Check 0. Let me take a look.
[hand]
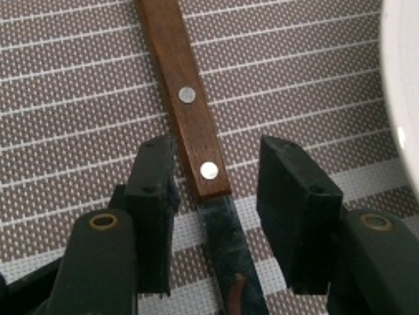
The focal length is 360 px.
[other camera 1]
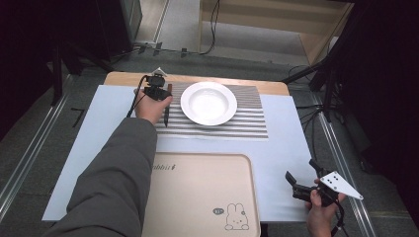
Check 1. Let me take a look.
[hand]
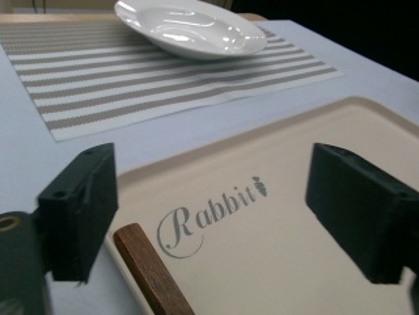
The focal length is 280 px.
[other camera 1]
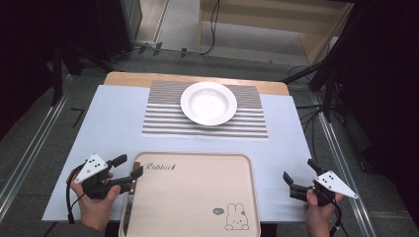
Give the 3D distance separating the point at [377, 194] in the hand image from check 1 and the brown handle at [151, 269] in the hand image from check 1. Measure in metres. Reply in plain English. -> The actual distance between the point at [377, 194] in the hand image from check 1 and the brown handle at [151, 269] in the hand image from check 1 is close to 0.108 meters.
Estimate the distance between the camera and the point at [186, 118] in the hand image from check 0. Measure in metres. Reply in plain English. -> The camera sees the point at [186, 118] in the hand image from check 0 at a depth of 0.124 meters.
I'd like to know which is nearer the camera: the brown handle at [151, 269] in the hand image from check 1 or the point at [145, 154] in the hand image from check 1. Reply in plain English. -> In the comparison between the brown handle at [151, 269] in the hand image from check 1 and the point at [145, 154] in the hand image from check 1, the closer to the camera is the brown handle at [151, 269] in the hand image from check 1.
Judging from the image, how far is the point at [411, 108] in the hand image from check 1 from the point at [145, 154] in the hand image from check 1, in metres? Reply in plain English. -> The real-world distance between the point at [411, 108] in the hand image from check 1 and the point at [145, 154] in the hand image from check 1 is approximately 0.418 meters.
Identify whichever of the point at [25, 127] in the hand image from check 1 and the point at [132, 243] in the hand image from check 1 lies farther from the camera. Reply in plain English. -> Of the pair the point at [25, 127] in the hand image from check 1 and the point at [132, 243] in the hand image from check 1, the one farther out is the point at [25, 127] in the hand image from check 1.
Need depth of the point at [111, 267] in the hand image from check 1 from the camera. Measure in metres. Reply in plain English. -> The distance between the lens and the point at [111, 267] in the hand image from check 1 is 0.149 meters.
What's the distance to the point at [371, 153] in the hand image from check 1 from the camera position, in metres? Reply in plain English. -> The image puts the point at [371, 153] in the hand image from check 1 at a depth of 0.309 meters.
